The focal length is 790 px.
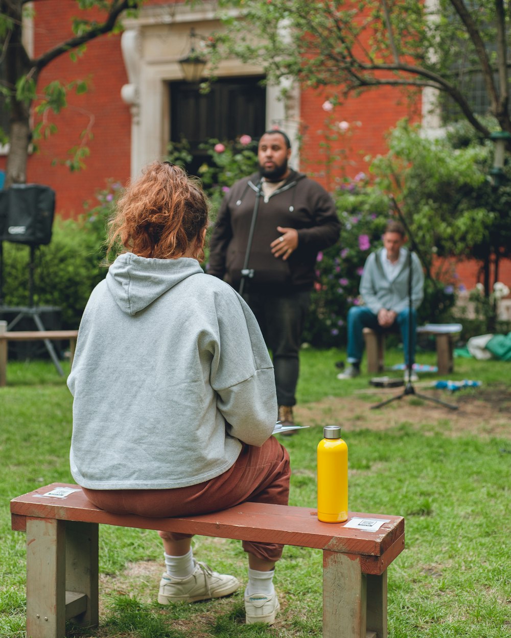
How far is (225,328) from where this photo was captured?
7.75ft

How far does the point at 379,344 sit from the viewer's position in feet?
28.7

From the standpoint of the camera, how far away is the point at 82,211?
15.2 m

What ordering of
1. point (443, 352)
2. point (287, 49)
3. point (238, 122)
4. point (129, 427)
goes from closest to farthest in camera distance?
point (129, 427) → point (287, 49) → point (443, 352) → point (238, 122)

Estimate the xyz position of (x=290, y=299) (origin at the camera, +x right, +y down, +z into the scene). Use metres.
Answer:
(0.24, -0.13, 5.37)

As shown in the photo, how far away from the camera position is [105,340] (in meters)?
2.42

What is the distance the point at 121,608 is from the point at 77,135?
13.7 m

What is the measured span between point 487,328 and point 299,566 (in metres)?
8.16

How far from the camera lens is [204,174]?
1237cm

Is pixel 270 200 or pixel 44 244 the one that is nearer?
pixel 270 200

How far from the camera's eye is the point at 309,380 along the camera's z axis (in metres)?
8.14

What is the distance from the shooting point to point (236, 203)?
551cm

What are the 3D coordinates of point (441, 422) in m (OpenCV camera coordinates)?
(1.41, 0.79, 5.99)

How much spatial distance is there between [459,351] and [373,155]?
164 inches

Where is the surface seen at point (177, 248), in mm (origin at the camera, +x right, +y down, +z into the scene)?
(-243, -221, 2457)

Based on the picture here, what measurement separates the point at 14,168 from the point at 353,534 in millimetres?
8850

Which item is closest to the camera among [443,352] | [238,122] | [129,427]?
[129,427]

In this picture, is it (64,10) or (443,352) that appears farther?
(64,10)

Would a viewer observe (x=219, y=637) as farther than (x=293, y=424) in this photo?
No

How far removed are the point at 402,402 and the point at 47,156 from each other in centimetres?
1093

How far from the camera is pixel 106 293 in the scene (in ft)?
8.14

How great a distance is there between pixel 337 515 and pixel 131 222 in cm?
109

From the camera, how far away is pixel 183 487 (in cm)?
236
